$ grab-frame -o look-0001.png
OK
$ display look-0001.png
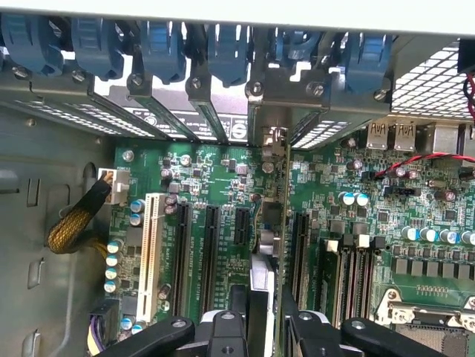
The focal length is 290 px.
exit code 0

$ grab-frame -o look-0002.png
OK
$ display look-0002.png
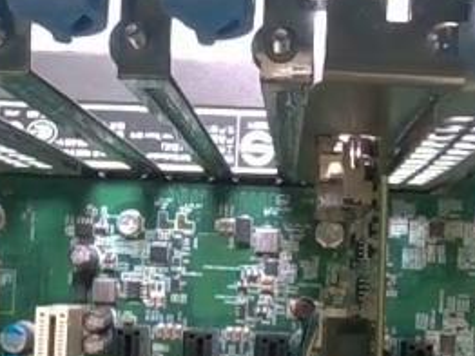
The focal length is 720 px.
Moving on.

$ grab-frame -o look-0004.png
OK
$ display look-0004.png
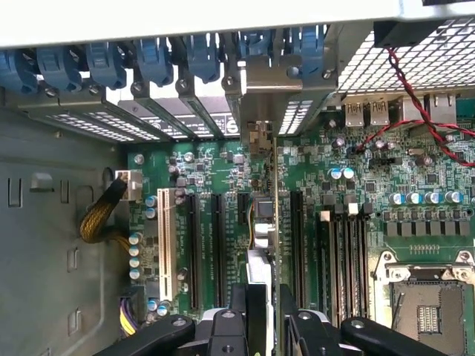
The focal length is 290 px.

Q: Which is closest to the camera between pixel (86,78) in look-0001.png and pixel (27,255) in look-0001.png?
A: pixel (86,78) in look-0001.png
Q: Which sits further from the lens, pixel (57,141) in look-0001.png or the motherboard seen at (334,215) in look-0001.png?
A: the motherboard seen at (334,215) in look-0001.png
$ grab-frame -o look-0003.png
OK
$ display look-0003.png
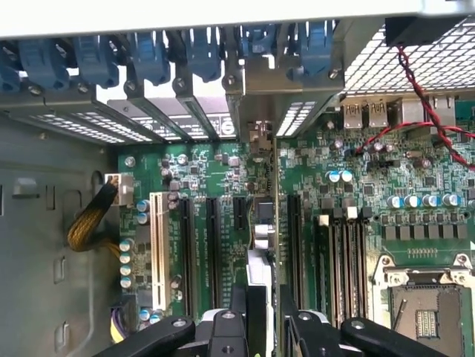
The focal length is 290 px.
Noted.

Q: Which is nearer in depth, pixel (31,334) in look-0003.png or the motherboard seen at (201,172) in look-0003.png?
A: pixel (31,334) in look-0003.png
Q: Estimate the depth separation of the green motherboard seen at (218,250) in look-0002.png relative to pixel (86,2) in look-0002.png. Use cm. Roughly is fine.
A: about 12 cm
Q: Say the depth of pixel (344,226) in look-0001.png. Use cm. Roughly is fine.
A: about 20 cm
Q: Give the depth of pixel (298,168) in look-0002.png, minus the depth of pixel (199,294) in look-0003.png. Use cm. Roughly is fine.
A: -4 cm
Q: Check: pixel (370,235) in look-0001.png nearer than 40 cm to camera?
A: yes
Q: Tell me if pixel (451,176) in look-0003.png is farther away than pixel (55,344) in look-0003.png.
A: yes
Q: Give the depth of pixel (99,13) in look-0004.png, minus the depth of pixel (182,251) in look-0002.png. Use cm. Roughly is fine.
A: -13 cm
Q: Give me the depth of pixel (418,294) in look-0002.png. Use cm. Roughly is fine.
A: about 20 cm
